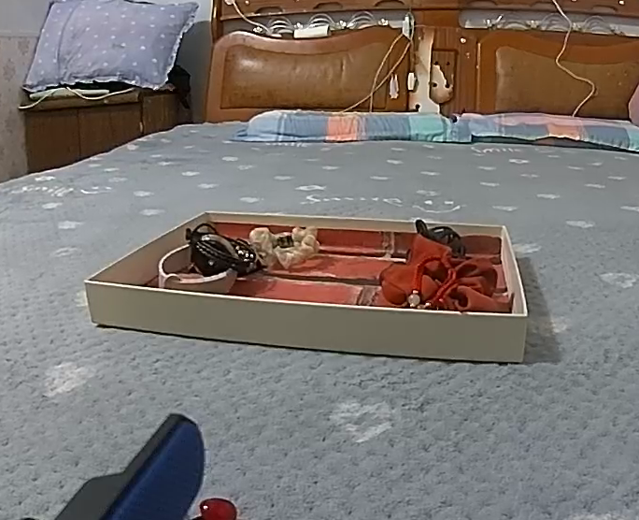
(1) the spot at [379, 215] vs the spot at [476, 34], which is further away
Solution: The spot at [476, 34]
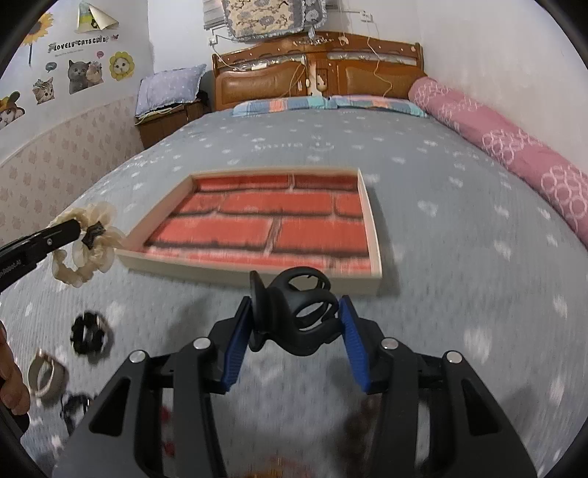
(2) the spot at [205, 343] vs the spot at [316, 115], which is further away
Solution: The spot at [316, 115]
